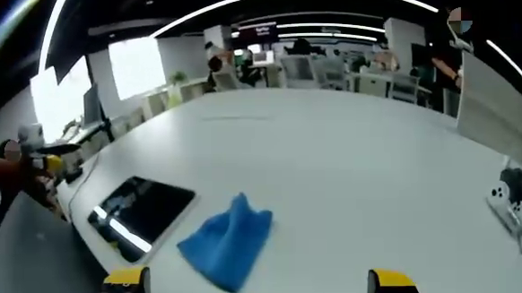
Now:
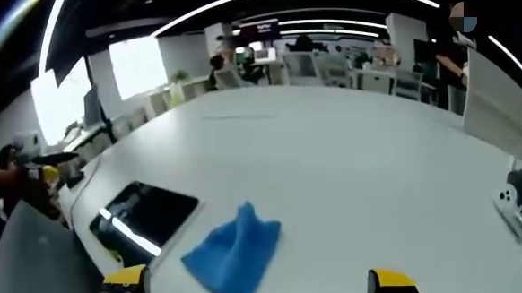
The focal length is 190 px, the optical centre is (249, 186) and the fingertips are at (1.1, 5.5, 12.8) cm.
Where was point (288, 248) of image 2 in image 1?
[281, 238]
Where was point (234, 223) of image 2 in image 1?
[228, 214]
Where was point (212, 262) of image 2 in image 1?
[205, 249]
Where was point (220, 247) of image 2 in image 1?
[213, 235]
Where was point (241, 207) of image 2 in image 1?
[235, 198]
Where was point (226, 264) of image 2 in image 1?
[219, 250]
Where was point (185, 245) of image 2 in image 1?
[180, 234]
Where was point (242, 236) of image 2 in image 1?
[235, 225]
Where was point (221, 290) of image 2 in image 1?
[213, 274]
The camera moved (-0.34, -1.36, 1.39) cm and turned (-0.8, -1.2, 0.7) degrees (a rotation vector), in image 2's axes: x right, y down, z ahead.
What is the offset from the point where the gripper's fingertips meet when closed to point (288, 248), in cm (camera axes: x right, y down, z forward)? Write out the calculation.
Match in image 1: (281, 238)
Lens distortion: too large to triangulate
Depth ~ 20.3 cm
Right of the camera ~ 4.4 cm
Down from the camera ~ 7.0 cm
From the fingertips = (right, down, depth) - fingertips = (4.4, 7.0, 20.3) - (1.1, 5.5, 12.8) = (3.3, 1.5, 7.5) cm
Between the fingers? no
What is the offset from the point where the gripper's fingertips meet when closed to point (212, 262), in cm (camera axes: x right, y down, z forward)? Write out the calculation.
Match in image 1: (205, 249)
Lens distortion: too large to triangulate
Depth ~ 19.4 cm
Right of the camera ~ -4.2 cm
Down from the camera ~ 8.5 cm
From the fingertips = (right, down, depth) - fingertips = (-4.2, 8.5, 19.4) - (1.1, 5.5, 12.8) = (-5.3, 3.0, 6.6) cm
Between the fingers? no
